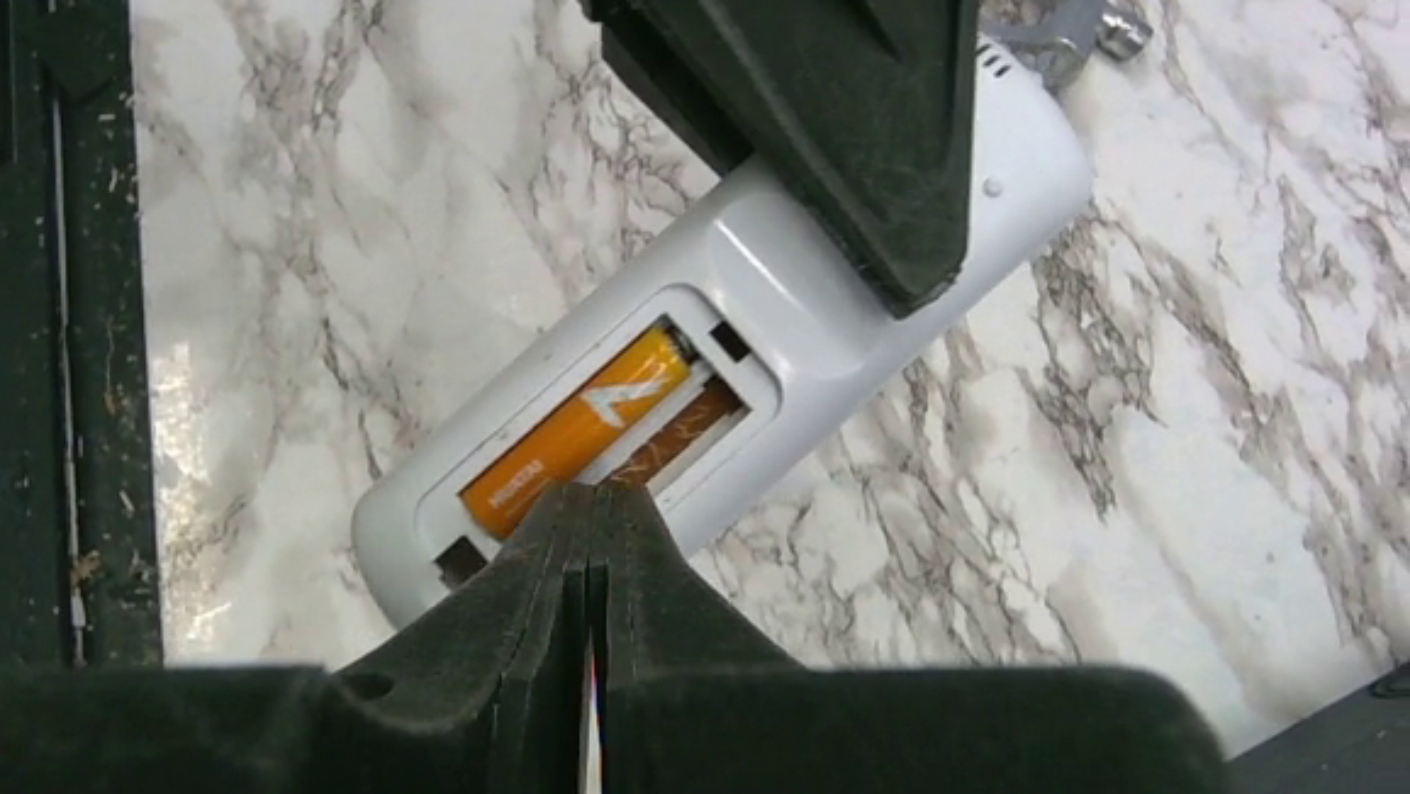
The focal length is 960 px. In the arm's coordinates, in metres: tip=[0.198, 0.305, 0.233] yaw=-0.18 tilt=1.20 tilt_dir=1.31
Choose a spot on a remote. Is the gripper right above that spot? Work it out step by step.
Remote: pixel (875, 312)
Where the gripper would land: (506, 616)
Error right in the image ≈ 0.042 m
Error up in the image ≈ 0.030 m
Image right, in the arm's axes = (cos(yaw), sin(yaw)) = (cos(-0.18), sin(-0.18)) = (0.984, -0.179)
Image up, in the arm's axes = (-sin(yaw), cos(yaw)) = (0.179, 0.984)
Move = error right × image right + error up × image up = 0.042 × (0.984, -0.179) + 0.030 × (0.179, 0.984) = (0.047, 0.022) m
Goal = tip + move = (0.198, 0.305) + (0.047, 0.022) = (0.245, 0.327) m
Length of the move = √(0.047² + 0.022²) = 0.052 m
Lined up (within 0.02 m)? 0.052 ≥ 0.02, so no
